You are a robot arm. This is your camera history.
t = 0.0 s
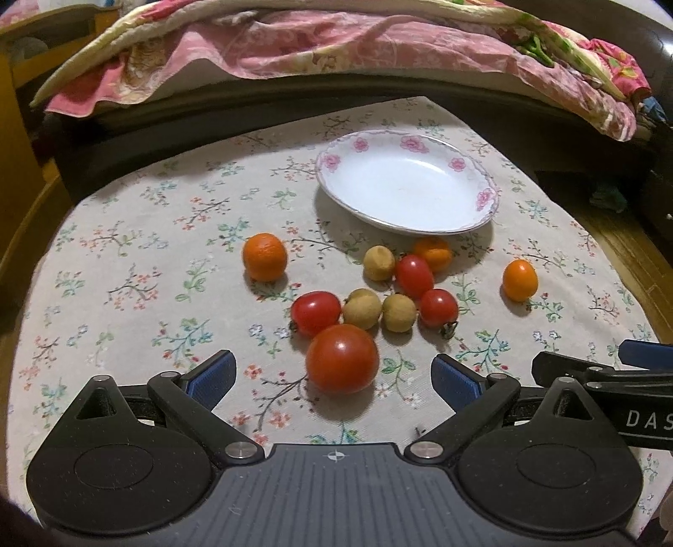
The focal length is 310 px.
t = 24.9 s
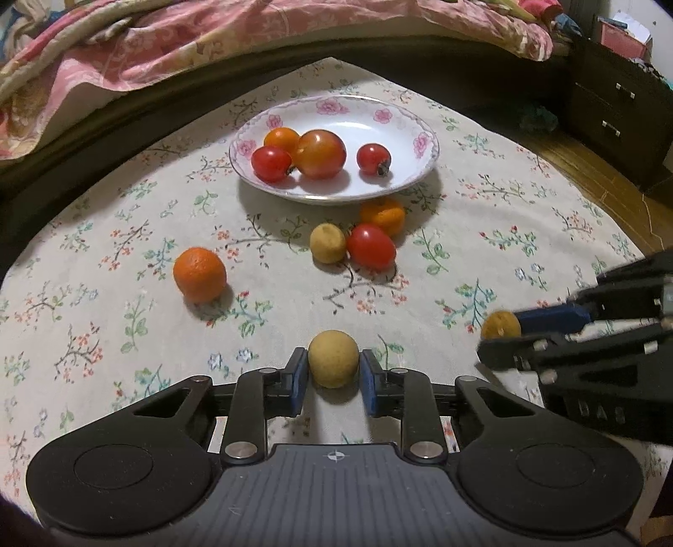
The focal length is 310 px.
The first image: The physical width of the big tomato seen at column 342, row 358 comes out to 1.6 inches.
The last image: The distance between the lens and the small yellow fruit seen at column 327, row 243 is 8.0 inches.
